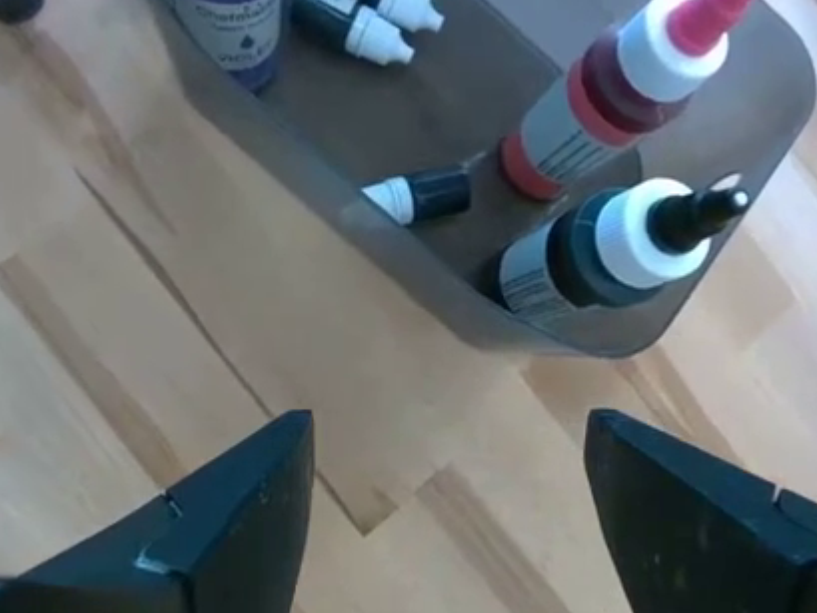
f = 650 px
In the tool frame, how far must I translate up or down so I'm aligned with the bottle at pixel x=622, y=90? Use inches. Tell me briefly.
Go 2.2 in up.
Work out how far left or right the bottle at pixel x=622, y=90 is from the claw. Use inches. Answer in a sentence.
The off-center distance of the bottle at pixel x=622, y=90 from the gripper centerline is 2.1 in to the right.
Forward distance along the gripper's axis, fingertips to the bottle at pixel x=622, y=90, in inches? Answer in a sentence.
In the gripper's forward direction, the gap from the tips to the bottle at pixel x=622, y=90 measures 4.3 in.
